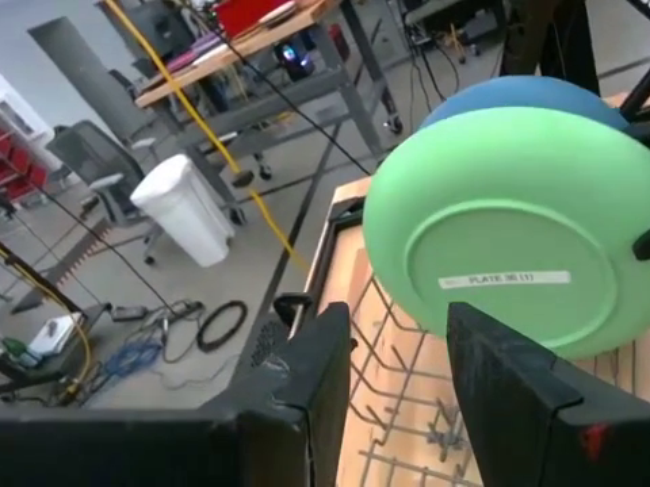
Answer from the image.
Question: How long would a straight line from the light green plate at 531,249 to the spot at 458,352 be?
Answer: Approximately 0.22 m.

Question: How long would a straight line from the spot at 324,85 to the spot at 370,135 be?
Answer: Approximately 0.38 m.

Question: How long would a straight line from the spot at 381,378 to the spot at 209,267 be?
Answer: Approximately 2.47 m.

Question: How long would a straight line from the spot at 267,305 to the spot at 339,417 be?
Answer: Approximately 2.20 m.

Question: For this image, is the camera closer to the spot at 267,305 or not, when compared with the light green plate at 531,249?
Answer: No.

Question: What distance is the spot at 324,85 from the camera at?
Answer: Approximately 2.34 m.

